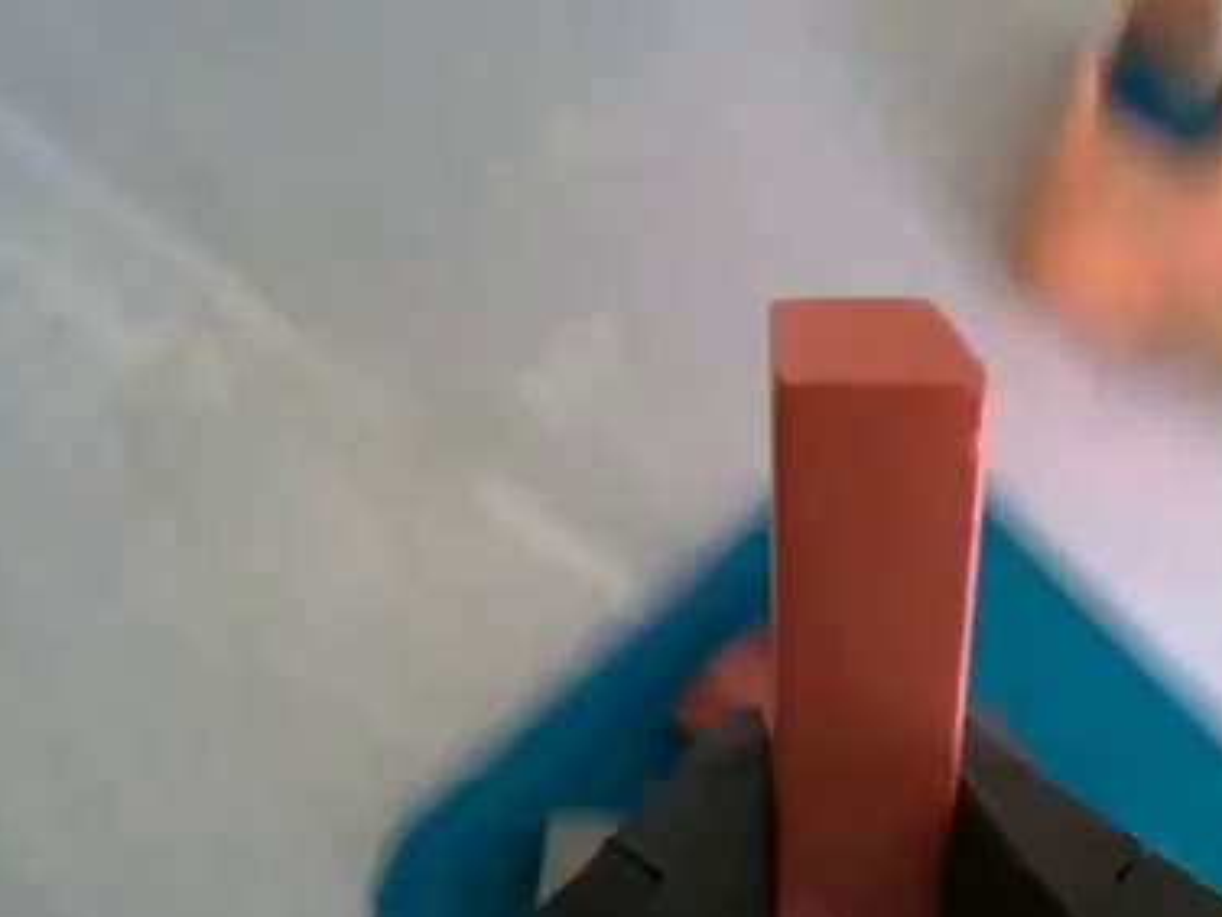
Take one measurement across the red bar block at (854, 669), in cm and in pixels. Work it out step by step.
Physical size: about 1.4 cm
Edges: (778, 669), (966, 669)
Size in pixels = 966 - 778 = 188 px
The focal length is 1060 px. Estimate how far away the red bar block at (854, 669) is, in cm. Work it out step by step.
Depth = focal length * physical size / size in pixels = 1060 * 1.4 / 188 = 7.9 cm
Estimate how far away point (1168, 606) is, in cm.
26.5
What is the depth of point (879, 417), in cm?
7.3
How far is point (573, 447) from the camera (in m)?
0.26
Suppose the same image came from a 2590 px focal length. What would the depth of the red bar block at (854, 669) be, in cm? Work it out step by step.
Depth = focal length * physical size / size in pixels = 2590 * 1.4 / 188 = 19.3 cm
